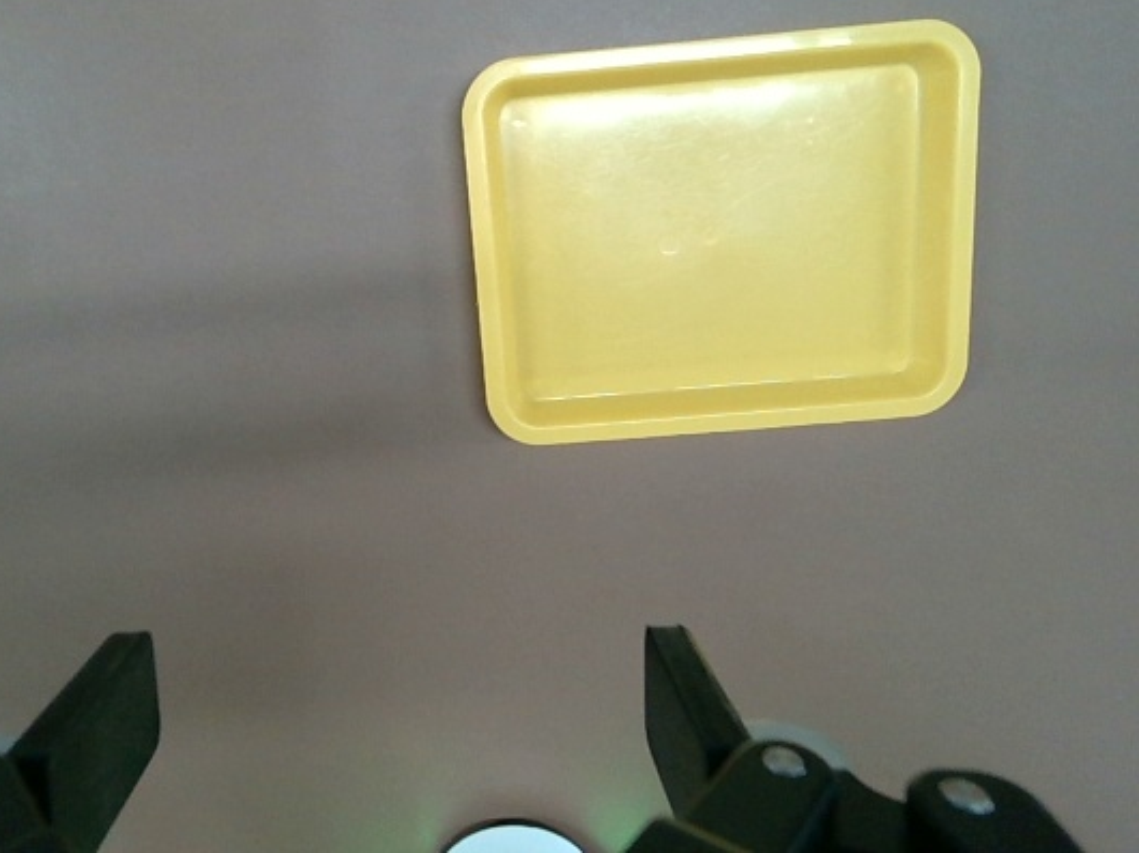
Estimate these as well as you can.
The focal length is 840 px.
the tray how wide Approx. 33.1 centimetres
what is distance of the tray to the camera Approx. 57.9 centimetres
